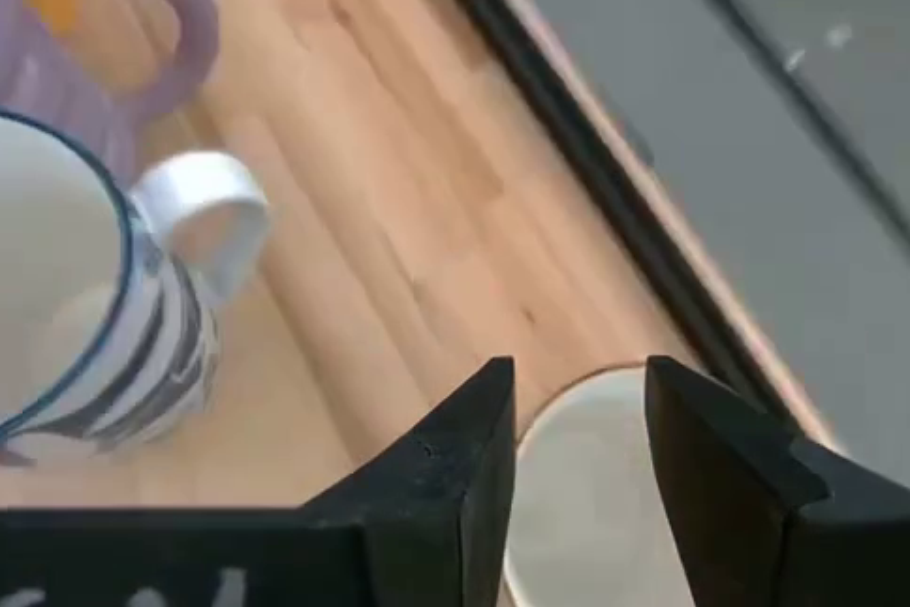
Q1. How much should the hand move in the plane normal to the approach direction to point right at the purple mug @ <4, 66>?
A1. Approximately 154 mm left and 51 mm up.

Q2. How far does the hand need to go straight ahead to be even with the purple mug @ <4, 66>?
A2. Roughly 79 mm ahead of the tips.

Q3. Which side of the fingers is the pale white-teal mug @ <21, 365> on, and how far over?
A3. 133 mm left.

Q4. Is the pale white-teal mug @ <21, 365> beyond where the jaws end up after a 48 mm advance along their pointing direction? Write 1 for yes and 0 for no.
A4. 0

